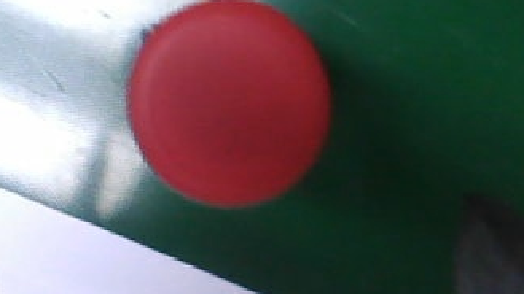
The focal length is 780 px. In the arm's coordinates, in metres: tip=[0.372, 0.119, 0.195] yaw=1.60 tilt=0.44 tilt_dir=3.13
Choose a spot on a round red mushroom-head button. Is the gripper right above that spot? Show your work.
Round red mushroom-head button: pixel (230, 92)
Spot straight below the gripper: (229, 218)
Offset right in the image ~ 0.001 m
Offset up in the image ~ 0.027 m
Image right, in the arm's axes = (cos(yaw), sin(yaw)) = (cos(1.60), sin(1.60)) = (-0.029, 1.000)
Image up, in the arm's axes = (-sin(yaw), cos(yaw)) = (-1.000, -0.029)
Move = offset right * image right + offset up * image up = 0.001 * (-0.029, 1.000) + 0.027 * (-1.000, -0.029) = (-0.027, 0.000) m
Target = tip + move = (0.372, 0.119) + (-0.027, 0.000) = (0.345, 0.119) m
Distance to move = sqrt((-0.027)**2 + 0.000**2) = 0.027 m
Lined up (within 0.02 m)? 0.027 >= 0.02, so no
